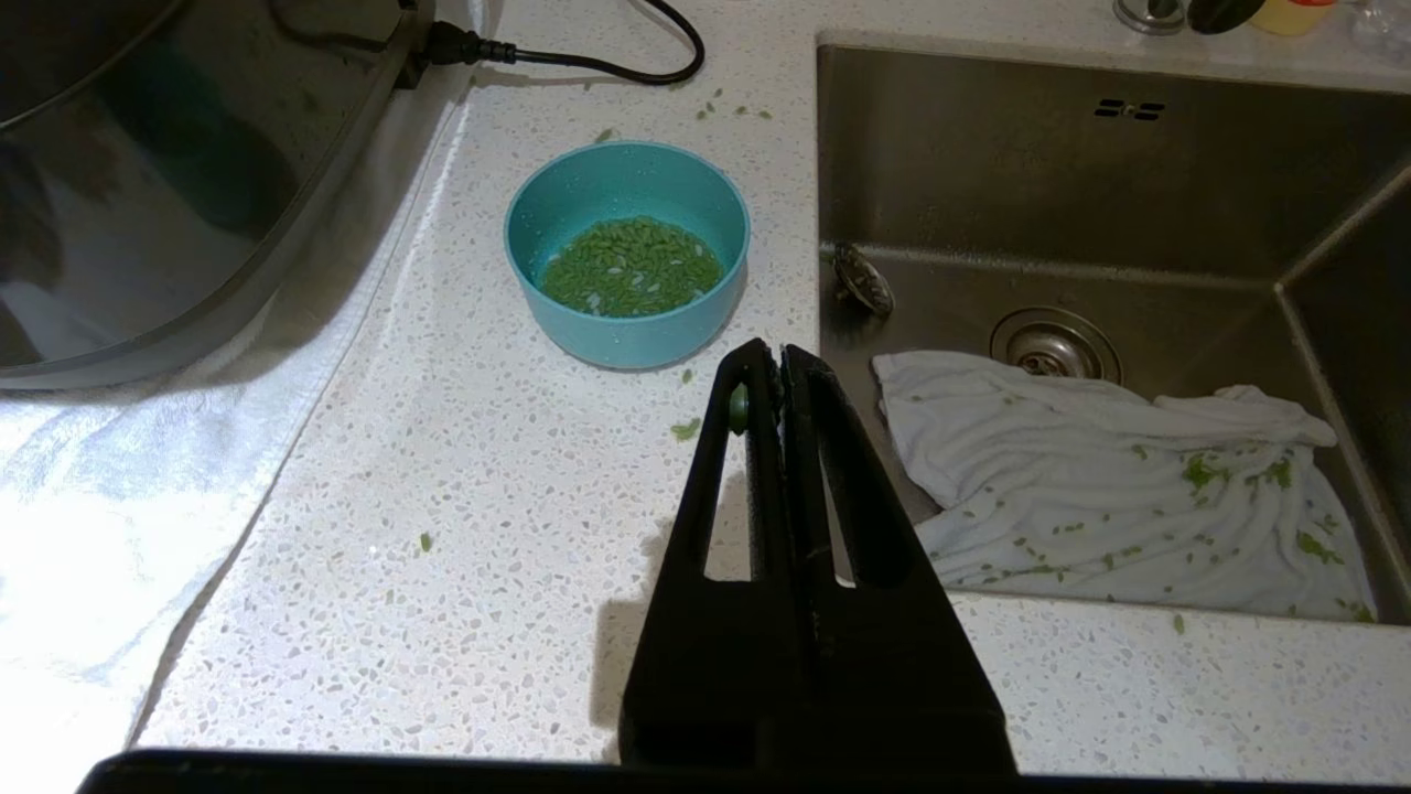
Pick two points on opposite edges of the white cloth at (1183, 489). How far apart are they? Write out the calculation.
Real size ≈ 33.3 cm
Endpoints: (903, 467), (1342, 502)
Size in the image = √((1342 - 903)² + (502 - 467)²) = 440 px
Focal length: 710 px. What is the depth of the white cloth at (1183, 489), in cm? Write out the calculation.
Depth = focal length · real size / size in the image = 710 · 33.3 / 440 = 53.7 cm
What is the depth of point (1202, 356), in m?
0.571
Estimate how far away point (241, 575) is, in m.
0.271
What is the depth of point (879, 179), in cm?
55.4
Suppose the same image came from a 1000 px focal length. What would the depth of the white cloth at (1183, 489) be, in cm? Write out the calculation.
Depth = focal length · real size / size in the image = 1000 · 33.3 / 440 = 75.7 cm
